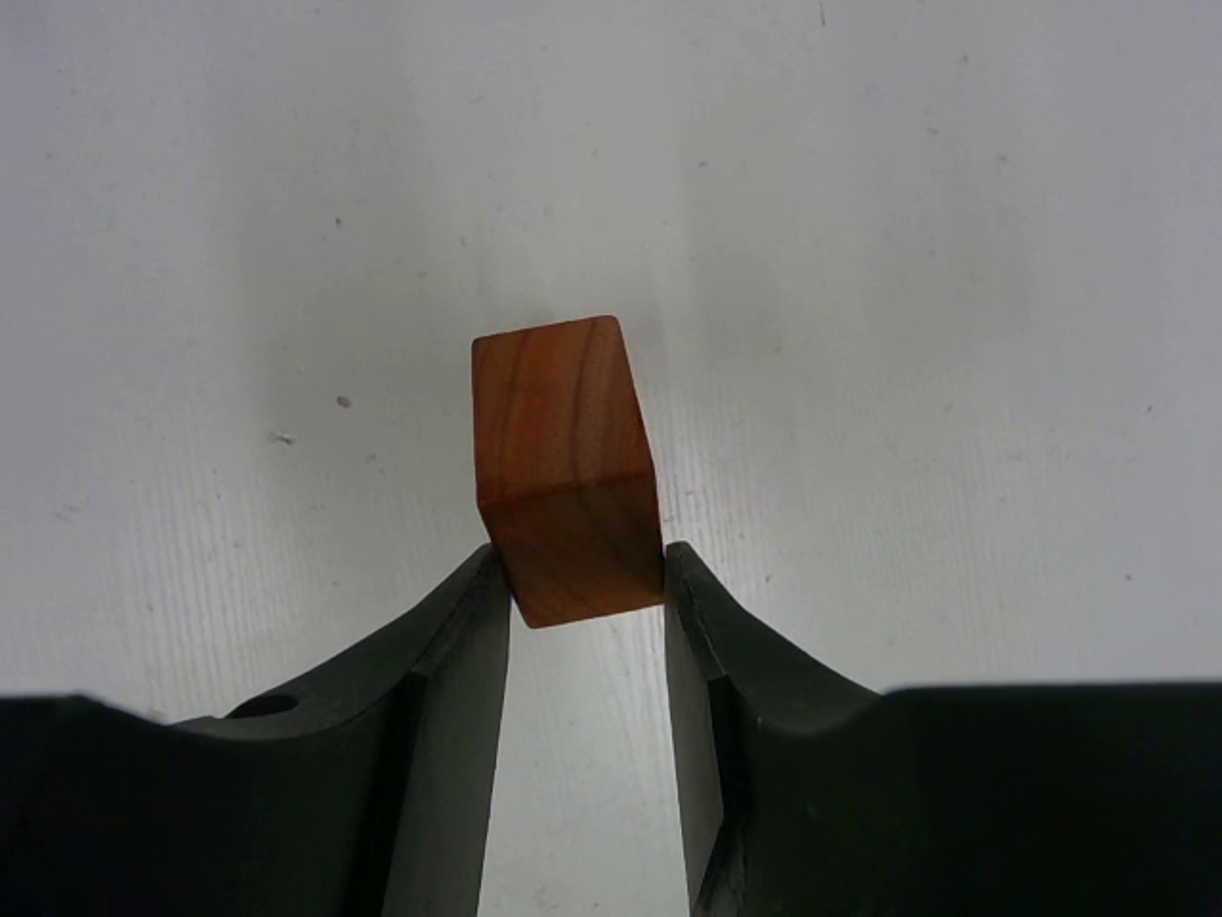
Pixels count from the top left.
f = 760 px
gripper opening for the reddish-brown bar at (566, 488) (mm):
29
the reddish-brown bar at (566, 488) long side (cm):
5.8
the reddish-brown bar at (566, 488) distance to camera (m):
0.126
